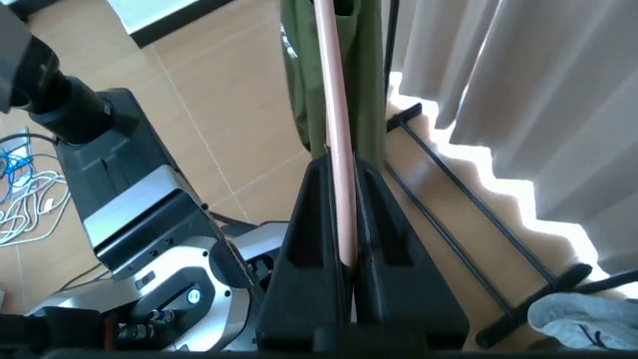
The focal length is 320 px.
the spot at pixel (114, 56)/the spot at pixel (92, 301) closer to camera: the spot at pixel (92, 301)
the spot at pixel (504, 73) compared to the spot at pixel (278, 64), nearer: the spot at pixel (504, 73)
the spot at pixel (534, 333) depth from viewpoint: 85.2 cm
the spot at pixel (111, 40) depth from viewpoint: 173.1 cm
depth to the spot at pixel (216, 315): 37.8 cm
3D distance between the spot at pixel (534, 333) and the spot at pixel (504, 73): 68.6 cm
